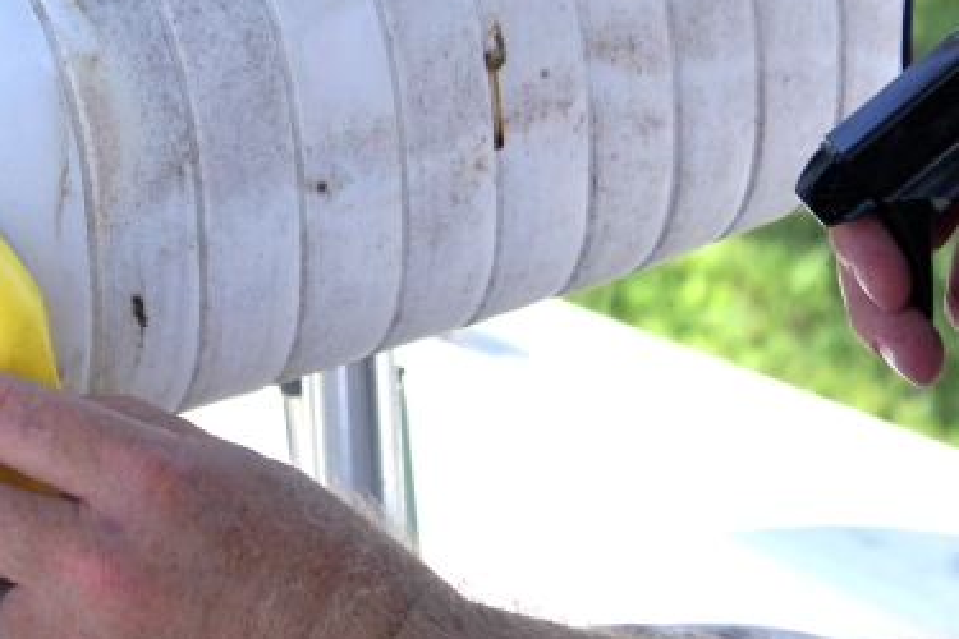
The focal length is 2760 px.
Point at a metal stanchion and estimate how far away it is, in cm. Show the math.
Pixel: (356, 435)
Edges: (323, 371), (415, 545)
Span in pixels = √((415 − 323)² + (545 − 371)²) = 197 px
True span ≈ 9.5 cm
Depth = focal length × true span ÷ span in pixels = 2760 × 9.5 ÷ 197 = 133.1 cm
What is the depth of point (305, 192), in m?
1.043
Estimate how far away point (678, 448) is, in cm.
149.0
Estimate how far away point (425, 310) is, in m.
1.115
